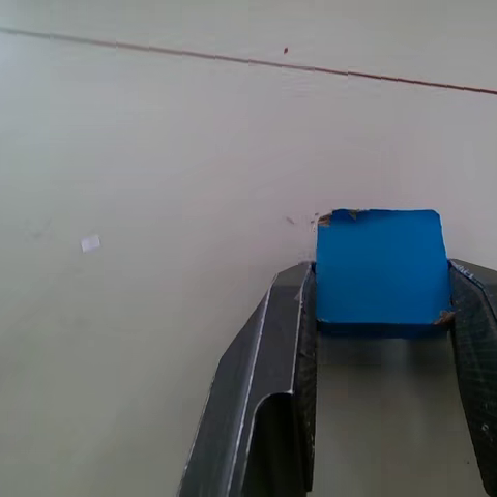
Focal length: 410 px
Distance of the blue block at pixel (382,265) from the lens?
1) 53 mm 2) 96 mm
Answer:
2
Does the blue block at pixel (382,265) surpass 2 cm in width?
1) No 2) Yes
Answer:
2
